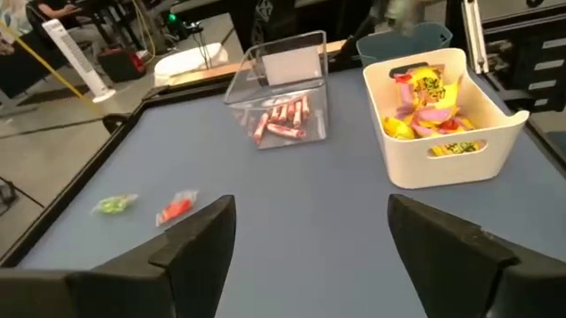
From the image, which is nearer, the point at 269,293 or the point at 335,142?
the point at 269,293

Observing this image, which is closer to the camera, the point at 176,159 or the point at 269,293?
the point at 269,293

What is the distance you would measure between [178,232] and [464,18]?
2.038ft

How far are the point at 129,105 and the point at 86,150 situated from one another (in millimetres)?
799

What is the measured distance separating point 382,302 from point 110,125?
2.340 feet

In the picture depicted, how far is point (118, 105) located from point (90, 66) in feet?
2.51

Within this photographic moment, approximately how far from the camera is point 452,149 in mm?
306

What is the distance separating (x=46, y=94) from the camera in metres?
4.47

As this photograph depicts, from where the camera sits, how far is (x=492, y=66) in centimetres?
60.1

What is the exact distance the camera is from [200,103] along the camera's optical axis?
69.2cm

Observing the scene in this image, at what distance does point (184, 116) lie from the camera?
66.5 centimetres

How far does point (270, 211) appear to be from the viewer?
0.38 meters

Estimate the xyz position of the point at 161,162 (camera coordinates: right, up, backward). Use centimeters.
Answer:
(-22.5, -0.7, -53.8)

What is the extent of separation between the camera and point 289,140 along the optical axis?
1.515 feet

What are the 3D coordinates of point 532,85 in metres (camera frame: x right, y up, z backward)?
(0.513, 0.152, -0.585)

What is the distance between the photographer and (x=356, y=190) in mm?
366

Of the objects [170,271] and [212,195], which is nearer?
[170,271]

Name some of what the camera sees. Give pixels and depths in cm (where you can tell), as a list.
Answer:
- clear tray (283, 97)
- white bin (448, 124): 36.1 cm
